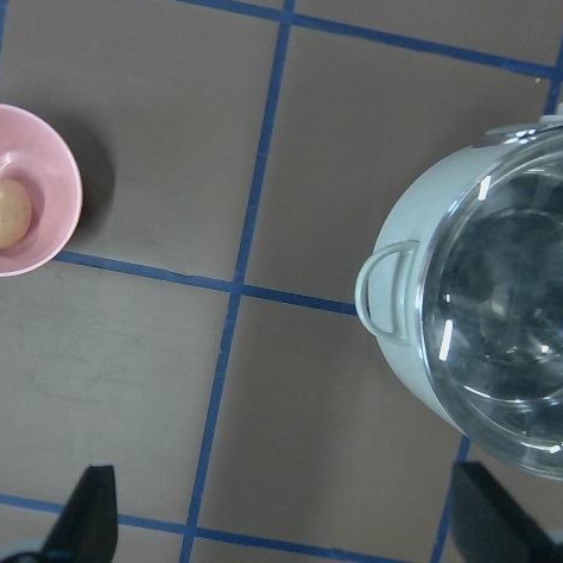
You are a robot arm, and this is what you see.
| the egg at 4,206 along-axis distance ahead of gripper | 0.307 m |
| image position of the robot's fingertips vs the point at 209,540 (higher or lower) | higher |
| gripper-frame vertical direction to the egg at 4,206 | up |
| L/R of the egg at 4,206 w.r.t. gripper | left |
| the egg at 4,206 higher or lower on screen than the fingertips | higher |
